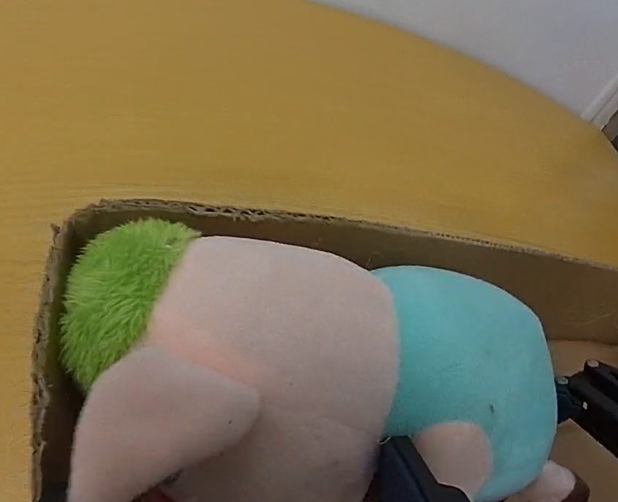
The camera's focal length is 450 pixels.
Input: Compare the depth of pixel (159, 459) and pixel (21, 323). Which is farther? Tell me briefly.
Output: Pixel (21, 323) is deeper.
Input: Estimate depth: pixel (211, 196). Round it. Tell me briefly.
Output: Estimated at 10 inches.
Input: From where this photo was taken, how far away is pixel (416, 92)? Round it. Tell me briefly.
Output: The depth is 18 inches.
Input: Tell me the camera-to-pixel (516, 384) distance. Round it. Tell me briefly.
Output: Somewhere near 5 inches.
